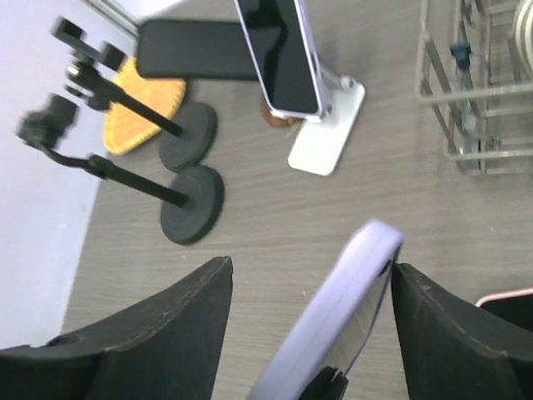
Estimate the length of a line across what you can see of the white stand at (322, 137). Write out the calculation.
Real span ≈ 11.0 cm
Endpoints: (309, 172), (345, 76)
Apparent span = sqrt((345 - 309)^2 + (172 - 76)^2) = 103 px
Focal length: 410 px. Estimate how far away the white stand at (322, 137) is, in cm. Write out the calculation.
Distance from the camera = focal length * real span / apparent span = 410 * 11.0 / 103 = 43.8 cm
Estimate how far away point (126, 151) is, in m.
0.66
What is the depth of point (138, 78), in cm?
72.0
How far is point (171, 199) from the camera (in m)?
0.52
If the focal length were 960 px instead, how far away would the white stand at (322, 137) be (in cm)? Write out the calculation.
Distance from the camera = focal length * real span / apparent span = 960 * 11.0 / 103 = 102.5 cm
